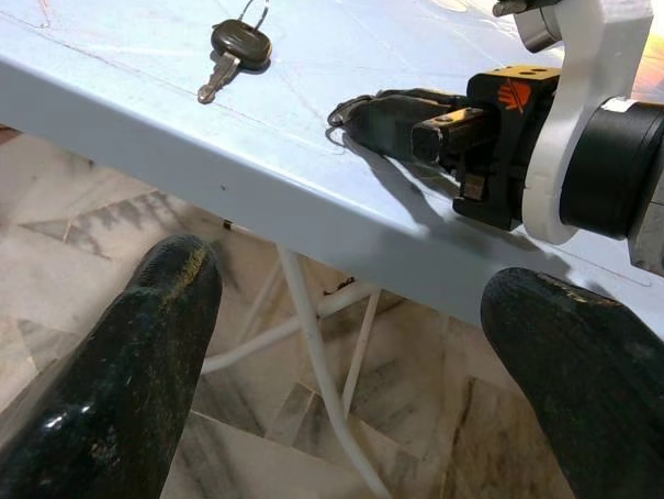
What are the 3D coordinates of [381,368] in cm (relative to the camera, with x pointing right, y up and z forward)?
(10.4, -25.4, 94.8)

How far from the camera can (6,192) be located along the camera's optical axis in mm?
974

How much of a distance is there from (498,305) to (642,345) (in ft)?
0.109

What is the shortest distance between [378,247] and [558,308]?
0.131m

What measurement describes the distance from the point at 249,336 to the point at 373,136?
2.462 feet

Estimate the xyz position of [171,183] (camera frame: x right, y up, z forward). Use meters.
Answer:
(-0.080, 0.033, 0.219)

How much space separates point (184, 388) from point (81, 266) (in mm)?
971

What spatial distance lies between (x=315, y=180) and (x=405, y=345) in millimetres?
848

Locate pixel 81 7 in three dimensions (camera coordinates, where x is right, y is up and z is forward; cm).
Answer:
(-14.2, 13.7, 24.9)

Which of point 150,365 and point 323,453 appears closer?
point 150,365

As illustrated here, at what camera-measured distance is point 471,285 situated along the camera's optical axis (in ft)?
0.665

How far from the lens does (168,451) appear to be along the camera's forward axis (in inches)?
2.77

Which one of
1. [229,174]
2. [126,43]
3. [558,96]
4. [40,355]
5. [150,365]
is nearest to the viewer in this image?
[150,365]

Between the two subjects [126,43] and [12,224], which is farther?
[12,224]

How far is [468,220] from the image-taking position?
8.37 inches

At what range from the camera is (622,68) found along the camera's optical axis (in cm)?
14.2

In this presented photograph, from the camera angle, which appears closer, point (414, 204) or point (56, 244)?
point (414, 204)

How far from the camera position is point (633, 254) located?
142 millimetres

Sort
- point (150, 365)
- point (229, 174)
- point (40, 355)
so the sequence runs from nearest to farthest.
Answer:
point (150, 365) → point (229, 174) → point (40, 355)

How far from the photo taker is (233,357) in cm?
76.4

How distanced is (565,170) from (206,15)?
0.800 feet

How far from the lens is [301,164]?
0.209m

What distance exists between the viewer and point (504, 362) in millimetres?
94
